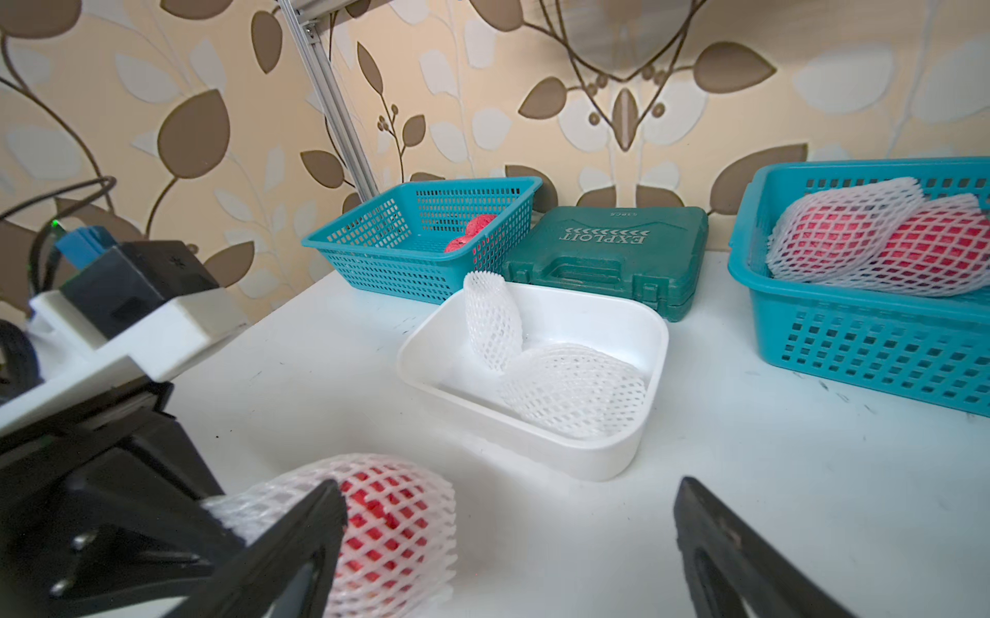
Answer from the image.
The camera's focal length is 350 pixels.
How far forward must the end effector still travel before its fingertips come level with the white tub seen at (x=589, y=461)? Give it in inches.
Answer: Looks like 4.8 inches.
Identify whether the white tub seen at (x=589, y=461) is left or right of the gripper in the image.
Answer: Right for the white tub seen at (x=589, y=461).
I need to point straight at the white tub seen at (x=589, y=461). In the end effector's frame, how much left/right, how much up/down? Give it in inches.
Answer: You'd move 2.5 inches to the right and 5.0 inches down.
